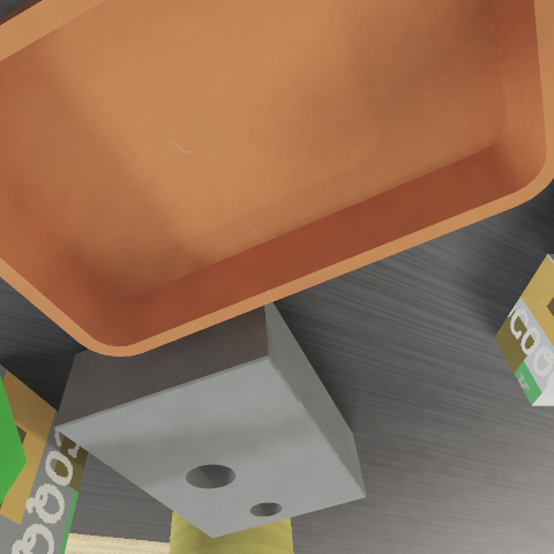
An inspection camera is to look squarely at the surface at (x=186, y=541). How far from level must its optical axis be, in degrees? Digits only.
0

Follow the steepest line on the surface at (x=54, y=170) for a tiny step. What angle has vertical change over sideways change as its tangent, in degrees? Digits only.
0

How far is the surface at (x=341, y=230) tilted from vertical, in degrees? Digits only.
0

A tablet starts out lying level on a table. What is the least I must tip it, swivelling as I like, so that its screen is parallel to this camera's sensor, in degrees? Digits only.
42

